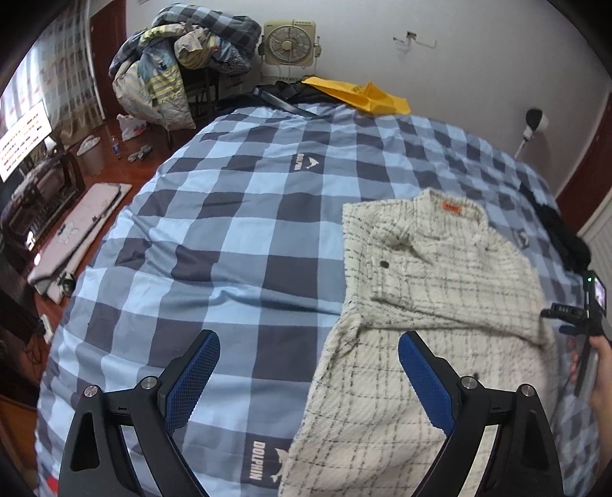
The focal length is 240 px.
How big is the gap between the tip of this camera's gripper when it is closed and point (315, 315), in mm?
183

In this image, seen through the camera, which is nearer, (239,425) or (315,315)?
(239,425)

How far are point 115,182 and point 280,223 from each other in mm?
1589

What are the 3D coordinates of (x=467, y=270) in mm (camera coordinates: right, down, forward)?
(289, 10, 366)

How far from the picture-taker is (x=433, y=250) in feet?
1.260

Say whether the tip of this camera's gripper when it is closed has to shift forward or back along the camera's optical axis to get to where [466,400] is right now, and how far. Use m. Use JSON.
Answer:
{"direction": "back", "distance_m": 0.074}

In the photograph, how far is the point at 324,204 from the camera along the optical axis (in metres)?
0.432

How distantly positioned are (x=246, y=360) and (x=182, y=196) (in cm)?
35.3

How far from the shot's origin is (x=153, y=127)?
159.9cm

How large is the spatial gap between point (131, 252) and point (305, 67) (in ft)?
5.554

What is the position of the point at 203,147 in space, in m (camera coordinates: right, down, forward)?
(-0.287, -0.317, 0.532)

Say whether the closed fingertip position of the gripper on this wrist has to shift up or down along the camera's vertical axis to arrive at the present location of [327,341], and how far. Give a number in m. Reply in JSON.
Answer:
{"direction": "down", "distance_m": 0.058}

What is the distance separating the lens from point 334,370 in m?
0.257

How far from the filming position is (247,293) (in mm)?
308

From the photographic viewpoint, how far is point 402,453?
199 millimetres

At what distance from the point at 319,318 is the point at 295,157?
0.385 m

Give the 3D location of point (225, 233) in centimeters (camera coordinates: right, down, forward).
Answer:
(-14.2, -5.4, 37.8)

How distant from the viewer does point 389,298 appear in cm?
32.1

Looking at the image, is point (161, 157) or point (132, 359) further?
point (161, 157)

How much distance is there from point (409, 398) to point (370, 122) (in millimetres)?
754

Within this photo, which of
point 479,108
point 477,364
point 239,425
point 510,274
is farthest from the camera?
point 479,108

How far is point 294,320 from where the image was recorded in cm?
30.5

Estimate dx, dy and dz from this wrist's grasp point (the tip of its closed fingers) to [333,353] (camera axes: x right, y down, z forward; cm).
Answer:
(2.8, 7.1, 13.7)

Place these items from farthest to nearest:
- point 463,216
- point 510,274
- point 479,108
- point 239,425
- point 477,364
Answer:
point 479,108, point 463,216, point 510,274, point 477,364, point 239,425

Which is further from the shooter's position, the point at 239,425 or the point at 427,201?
the point at 427,201

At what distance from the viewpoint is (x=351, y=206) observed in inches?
16.60

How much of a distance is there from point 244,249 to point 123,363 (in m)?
0.260
